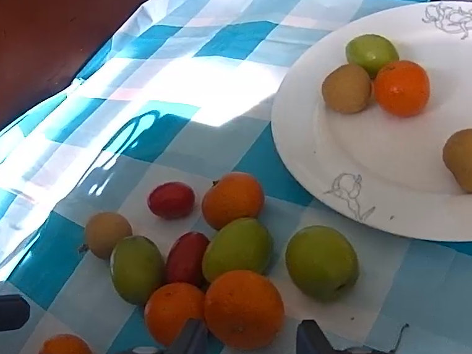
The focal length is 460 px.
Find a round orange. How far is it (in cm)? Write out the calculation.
Pixel: (175, 304)
Endpoints: (147, 330), (199, 289)
Size in pixels = sqrt((199 - 147)^2 + (330 - 289)^2) = 66 px
Physical size: about 3.0 cm
Distance from the camera = focal length * physical size / size in pixels = 460 * 3.0 / 66 = 20.9 cm
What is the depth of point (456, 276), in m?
0.18
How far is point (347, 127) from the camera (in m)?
0.25
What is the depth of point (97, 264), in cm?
25.7
